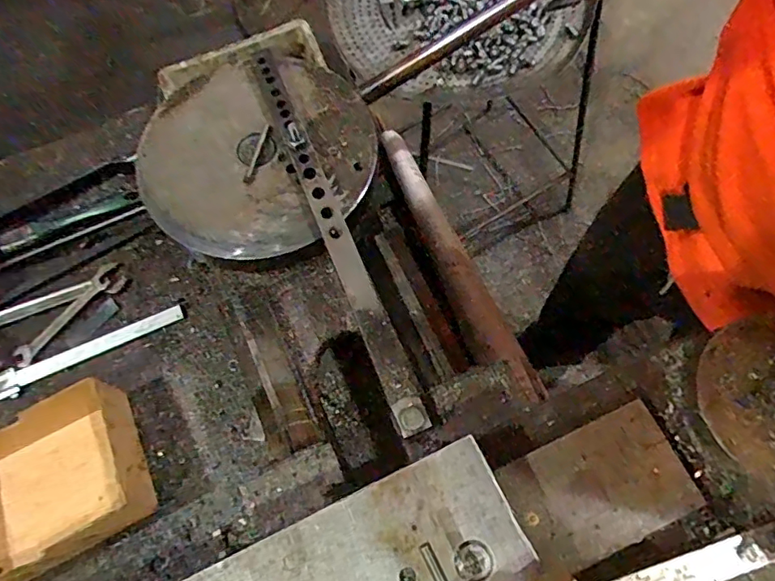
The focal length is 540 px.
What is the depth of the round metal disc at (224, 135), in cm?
42.7
